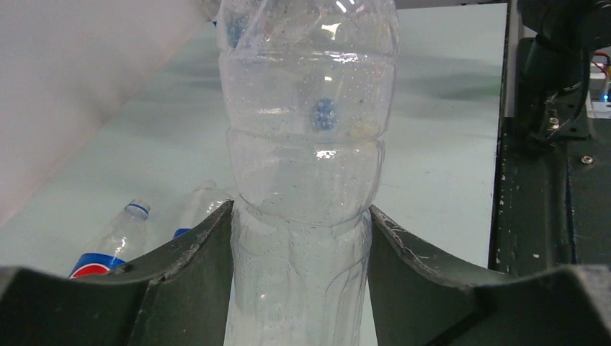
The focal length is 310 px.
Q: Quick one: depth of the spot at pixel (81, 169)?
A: roughly 555 millimetres
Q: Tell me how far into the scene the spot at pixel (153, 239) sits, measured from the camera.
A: roughly 412 millimetres
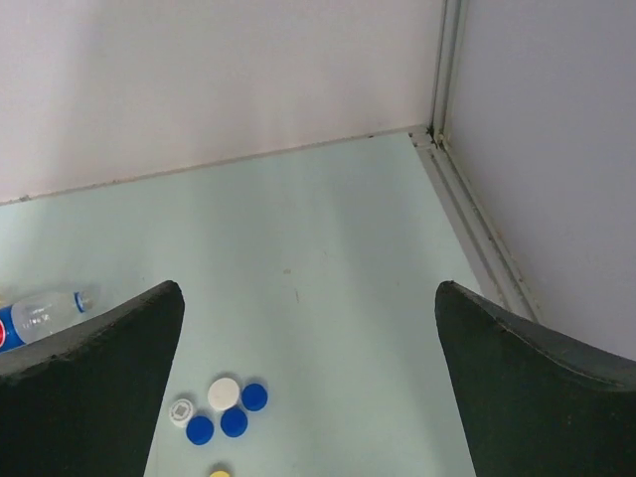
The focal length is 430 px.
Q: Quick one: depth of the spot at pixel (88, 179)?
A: roughly 800 millimetres
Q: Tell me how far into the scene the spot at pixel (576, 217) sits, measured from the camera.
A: roughly 482 millimetres
